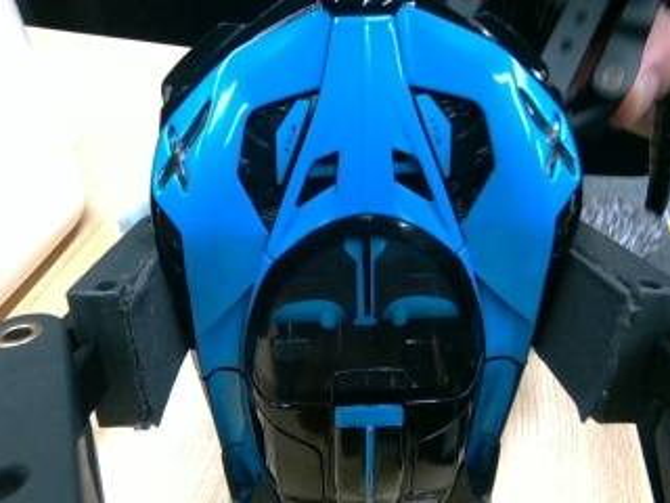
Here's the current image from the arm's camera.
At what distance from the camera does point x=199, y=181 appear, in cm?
Maybe 7.2 centimetres.
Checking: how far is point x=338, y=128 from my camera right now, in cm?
Estimated at 6.9 centimetres.
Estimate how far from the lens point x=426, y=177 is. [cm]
7.1 centimetres or so.
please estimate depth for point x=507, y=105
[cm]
About 6.9 centimetres from the camera.
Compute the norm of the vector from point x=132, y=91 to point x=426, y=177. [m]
0.398 metres or so.
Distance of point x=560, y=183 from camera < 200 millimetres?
Yes
